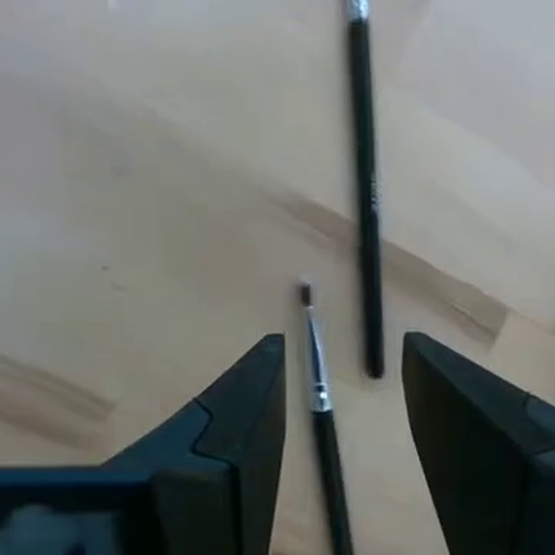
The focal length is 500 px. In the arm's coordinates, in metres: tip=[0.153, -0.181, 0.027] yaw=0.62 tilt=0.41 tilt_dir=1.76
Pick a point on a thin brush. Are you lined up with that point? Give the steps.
Thin brush: at (316, 384)
Going straight down, the gripper lands at: (316, 337)
Gap right in the image ~ 0.000 m
Gap up in the image ~ -0.014 m
Image right, in the arm's axes = (cos(yaw), sin(yaw)) = (cos(0.62), sin(0.62)) = (0.814, 0.581)
Image up, in the arm's axes = (-sin(yaw), cos(yaw)) = (-0.581, 0.814)
Move = gap right * image right + gap up * image up = 0.000 * (0.814, 0.581) + (-0.014) * (-0.581, 0.814) = (0.008, -0.011) m
New position = tip + move = (0.153, -0.181) + (0.008, -0.011) = (0.161, -0.192) m
Length of the move = sqrt(0.008**2 + (-0.011)**2) = 0.014 m
Lined up (within 0.02 m)? 0.014 < 0.02, so yes
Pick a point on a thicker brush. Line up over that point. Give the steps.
Thicker brush: at (364, 201)
Going straight down, the gripper lands at: (316, 337)
Gap right in the image ~ 0.015 m
Gap up in the image ~ 0.041 m
Image right, in the arm's axes = (cos(yaw), sin(yaw)) = (cos(0.62), sin(0.62)) = (0.814, 0.581)
Image up, in the arm's axes = (-sin(yaw), cos(yaw)) = (-0.581, 0.814)
Move = gap right * image right + gap up * image up = 0.015 * (0.814, 0.581) + 0.041 * (-0.581, 0.814) = (-0.012, 0.042) m
New position = tip + move = (0.153, -0.181) + (-0.012, 0.042) = (0.141, -0.139) m
Length of the move = sqrt((-0.012)**2 + 0.042**2) = 0.044 m
Lined up before the move (within 0.02 m)? 0.044 >= 0.02, so no
